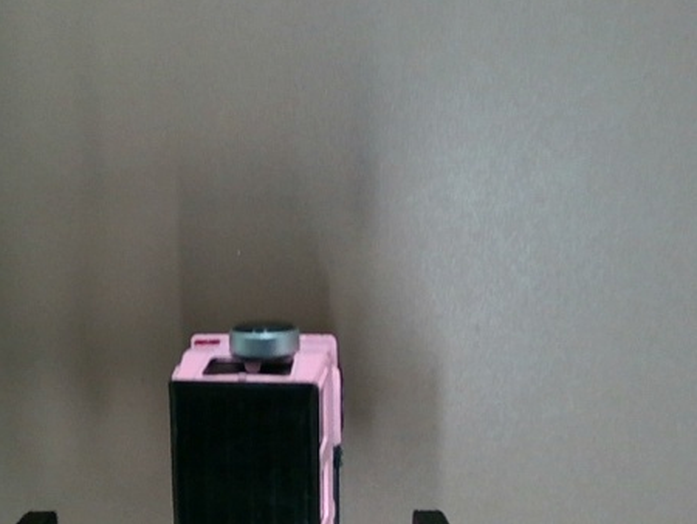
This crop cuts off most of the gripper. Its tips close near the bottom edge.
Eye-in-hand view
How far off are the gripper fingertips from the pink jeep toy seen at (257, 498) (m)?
0.009 metres
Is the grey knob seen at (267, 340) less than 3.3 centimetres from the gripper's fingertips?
no
